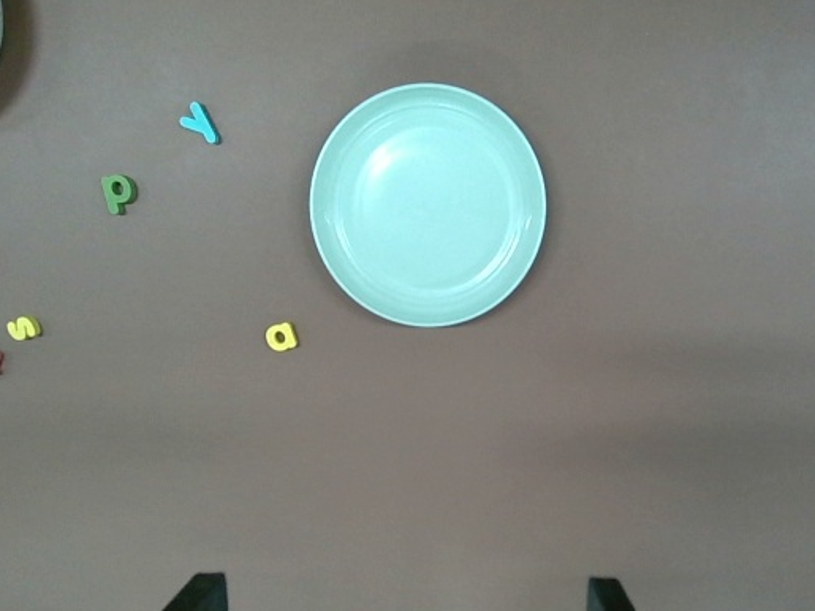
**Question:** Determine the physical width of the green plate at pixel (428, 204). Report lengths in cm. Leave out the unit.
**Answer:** 19.9

